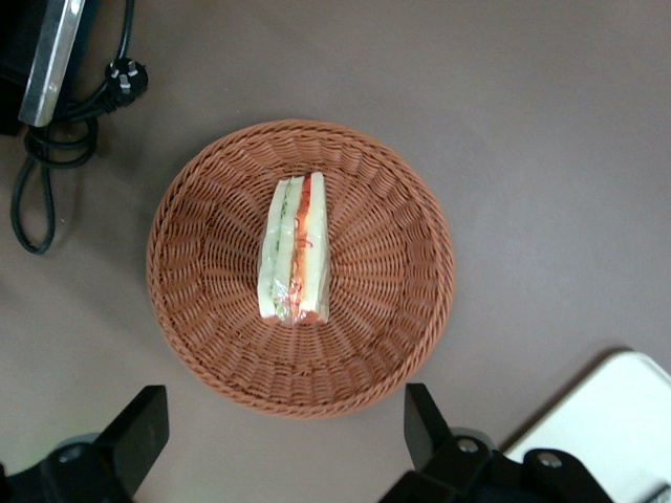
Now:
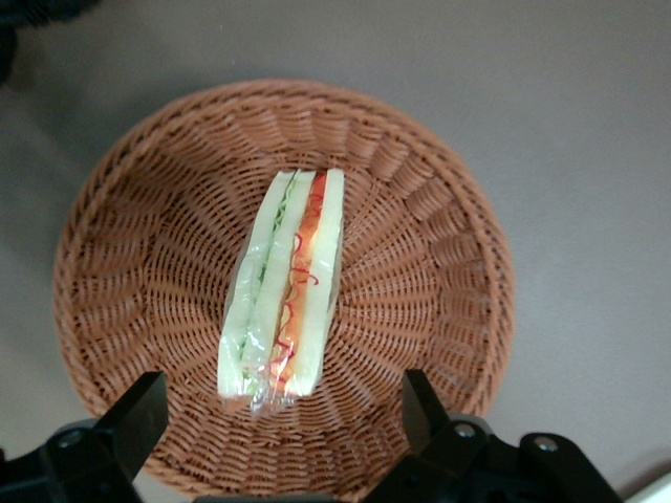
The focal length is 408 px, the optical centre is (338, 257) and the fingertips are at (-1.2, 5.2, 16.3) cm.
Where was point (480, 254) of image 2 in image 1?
[421, 212]
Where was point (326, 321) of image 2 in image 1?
[320, 268]
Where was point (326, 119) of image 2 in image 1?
[304, 141]
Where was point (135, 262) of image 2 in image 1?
[194, 257]
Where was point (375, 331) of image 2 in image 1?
[364, 280]
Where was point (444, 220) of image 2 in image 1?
[395, 194]
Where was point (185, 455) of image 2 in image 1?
[247, 384]
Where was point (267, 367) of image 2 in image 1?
[288, 296]
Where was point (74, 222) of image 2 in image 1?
[155, 234]
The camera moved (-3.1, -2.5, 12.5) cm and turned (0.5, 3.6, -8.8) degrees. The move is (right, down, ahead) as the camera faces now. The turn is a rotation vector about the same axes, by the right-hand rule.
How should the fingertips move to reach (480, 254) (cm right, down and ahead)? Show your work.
Match in image 1: (421, 212)
Lens distortion: small
With the camera's turn undone = (421, 212) rotated by (-0.5, -3.6, 8.8) degrees = (400, 227)
Shift in x = 400 - 480 = -80 px
Pixels from centre = 400 - 338 = 62 px
Depth = (focal length * move right - pixels from centre * move ahead) / shift = (408 * (-3.1) - 62 * 12.5) / (-80) = (-1264.8 - 775) / (-80) = -2039.8 / (-80) = 25.5 cm
Right of the camera = (x - centre x) * depth / focal length = (480 - 338) * 25.5 / 408 = 8.9 cm
Down from the camera = (y - centre y) * depth / focal length = (254 - 257) * 25.5 / 408 = -0.2 cm
From the fingertips = (right, down, depth) - fingertips = (8.9, -0.2, 25.5) - (-1.2, 5.2, 16.3) = (10.1, -5.4, 9.2) cm
Is that point where the fingertips would close? no
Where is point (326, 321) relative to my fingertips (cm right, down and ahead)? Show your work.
Match in image 1: (320, 268)
Lens distortion: small
With the camera's turn undone = (320, 268) rotated by (-0.5, -3.6, 8.8) degrees = (293, 267)
Shift in y = 267 - 321 = -54 px
Pixels from centre = 267 - 257 = 10 px
Depth = (focal length * move down - pixels from centre * move ahead) / shift = (408 * (-2.5) - 10 * 12.5) / (-54) = (-1020 - 125) / (-54) = -1145 / (-54) = 21.2 cm
Right of the camera = (x - centre x) * depth / focal length = (326 - 338) * 21.2 / 408 = -0.6 cm
Down from the camera = (y - centre y) * depth / focal length = (321 - 257) * 21.2 / 408 = 3.3 cm
From the fingertips = (right, down, depth) - fingertips = (-0.6, 3.3, 21.2) - (-1.2, 5.2, 16.3) = (0.6, -1.9, 4.9) cm
Is that point where the fingertips would close? no
